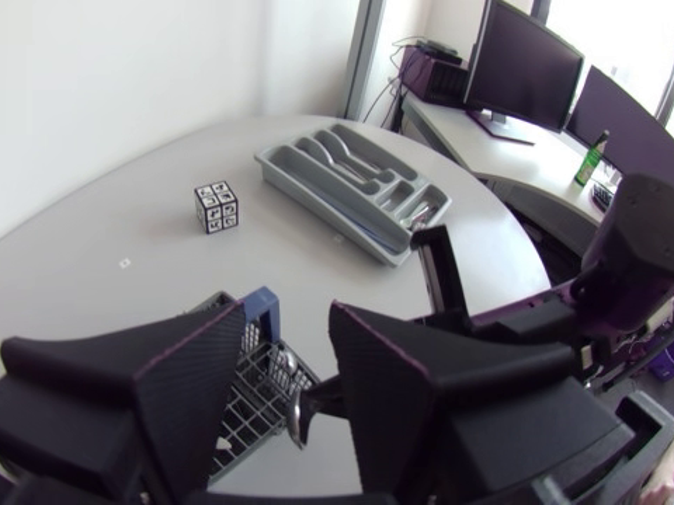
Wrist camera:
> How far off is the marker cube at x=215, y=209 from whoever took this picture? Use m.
Roughly 0.493 m from the viewpoint.
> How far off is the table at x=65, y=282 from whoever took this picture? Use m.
Roughly 0.381 m from the viewpoint.
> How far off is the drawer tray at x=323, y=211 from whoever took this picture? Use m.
Roughly 0.564 m from the viewpoint.
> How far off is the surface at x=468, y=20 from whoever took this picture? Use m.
Roughly 1.481 m from the viewpoint.
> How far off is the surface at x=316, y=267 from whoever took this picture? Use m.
Roughly 0.528 m from the viewpoint.
